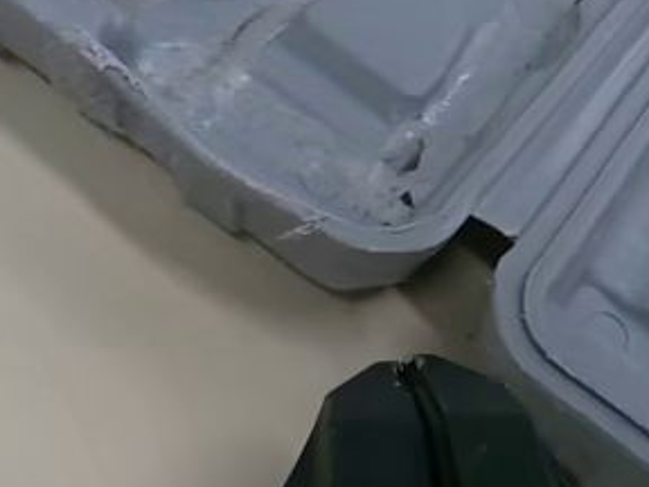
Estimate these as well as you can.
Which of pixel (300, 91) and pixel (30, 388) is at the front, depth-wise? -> pixel (30, 388)
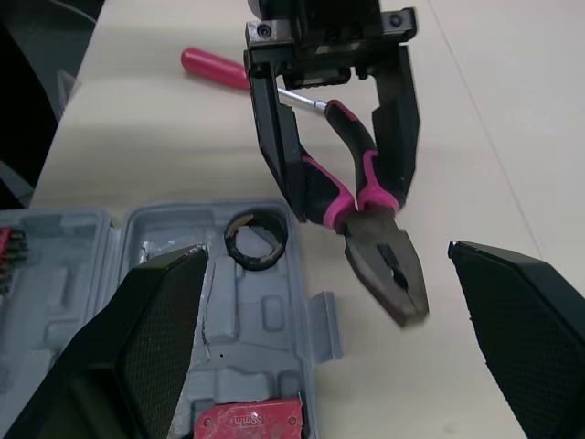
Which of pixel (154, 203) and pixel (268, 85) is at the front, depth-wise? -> pixel (268, 85)
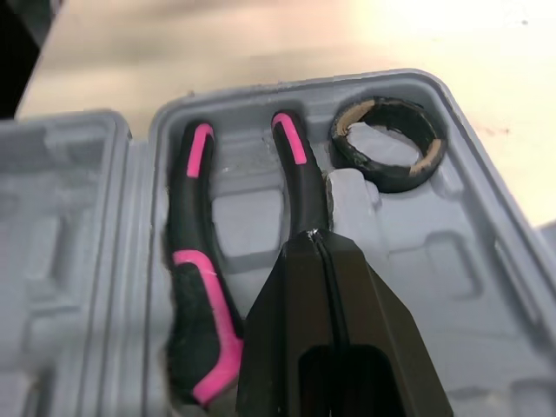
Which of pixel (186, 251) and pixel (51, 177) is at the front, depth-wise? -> pixel (186, 251)
